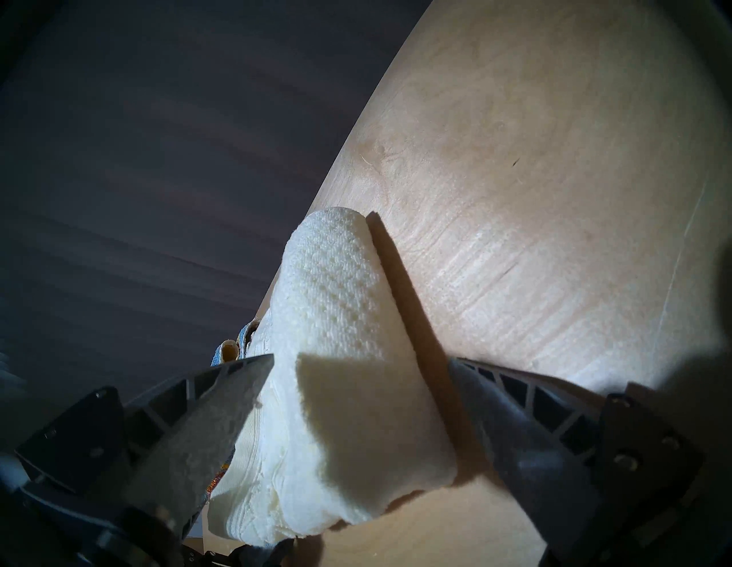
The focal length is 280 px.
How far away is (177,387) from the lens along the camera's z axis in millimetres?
70

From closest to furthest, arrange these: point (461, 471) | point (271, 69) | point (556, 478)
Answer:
point (556, 478) < point (461, 471) < point (271, 69)

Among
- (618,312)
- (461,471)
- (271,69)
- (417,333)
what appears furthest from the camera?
(271,69)

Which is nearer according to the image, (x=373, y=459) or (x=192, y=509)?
(x=192, y=509)

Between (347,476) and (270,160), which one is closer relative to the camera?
(347,476)

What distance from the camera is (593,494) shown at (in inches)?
1.63

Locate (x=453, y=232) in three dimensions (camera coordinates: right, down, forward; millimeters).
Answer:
(47, -25, 141)

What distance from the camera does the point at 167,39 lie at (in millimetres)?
507

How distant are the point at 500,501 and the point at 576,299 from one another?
77 mm

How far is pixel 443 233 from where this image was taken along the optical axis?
0.147 meters

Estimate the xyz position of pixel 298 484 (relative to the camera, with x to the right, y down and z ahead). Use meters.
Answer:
(-0.025, 0.079, 0.100)

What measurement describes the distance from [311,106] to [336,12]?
0.240 metres

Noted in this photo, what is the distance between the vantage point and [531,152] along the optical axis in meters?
0.112

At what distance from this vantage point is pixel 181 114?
64.8 cm

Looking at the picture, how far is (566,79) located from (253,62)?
30.22 inches

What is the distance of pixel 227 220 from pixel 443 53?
878 millimetres

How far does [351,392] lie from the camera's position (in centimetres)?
10.2

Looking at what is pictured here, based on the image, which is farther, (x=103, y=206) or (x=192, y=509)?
(x=103, y=206)

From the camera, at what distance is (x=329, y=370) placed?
0.107 metres

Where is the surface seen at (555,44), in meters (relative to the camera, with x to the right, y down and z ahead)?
(0.096, -0.117, 0.106)

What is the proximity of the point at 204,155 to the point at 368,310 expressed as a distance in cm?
85.6

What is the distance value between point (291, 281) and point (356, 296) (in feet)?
0.148

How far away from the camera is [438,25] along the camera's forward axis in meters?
0.202
